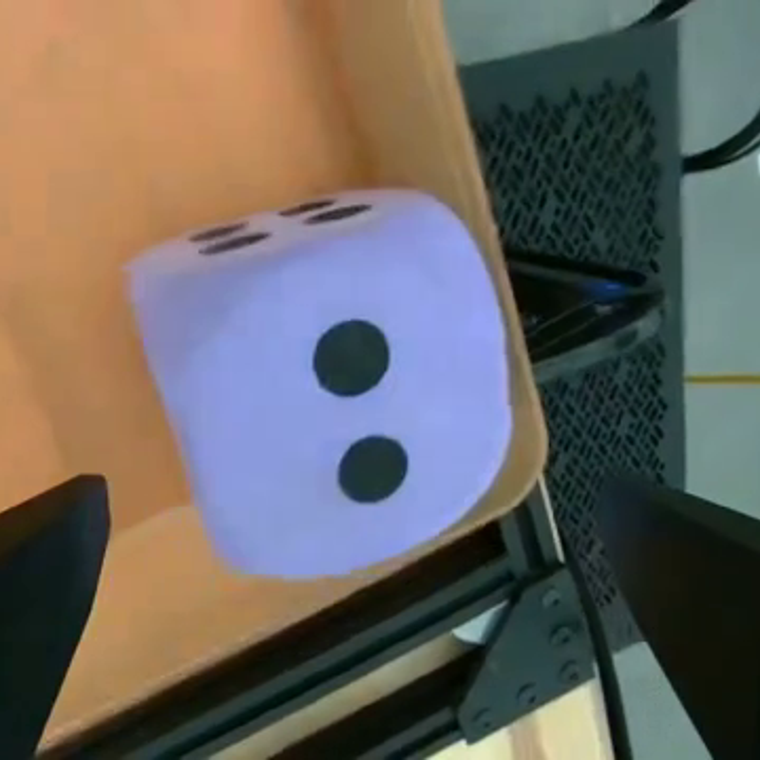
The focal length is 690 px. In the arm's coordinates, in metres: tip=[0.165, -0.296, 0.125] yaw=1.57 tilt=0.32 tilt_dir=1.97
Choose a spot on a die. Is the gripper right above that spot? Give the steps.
Die: pixel (317, 309)
Spot straight below the gripper: (287, 435)
Offset right in the picture ≈ 0.006 m
Offset up in the picture ≈ 0.026 m
Picture right, in the arm's axes = (cos(yaw), sin(yaw)) = (cos(1.57), sin(1.57)) = (0.001, 1.000)
Picture up, in the arm's axes = (-sin(yaw), cos(yaw)) = (-1.000, 0.001)
Move = offset right × picture right + offset up × picture up = 0.006 × (0.001, 1.000) + 0.026 × (-1.000, 0.001) = (-0.026, 0.006) m
Target = tip + move = (0.165, -0.296) + (-0.026, 0.006) = (0.139, -0.290) m
Length of the move = √((-0.026)² + 0.006²) = 0.027 m
Lined up (within 0.02 m)? 0.027 ≥ 0.02, so no
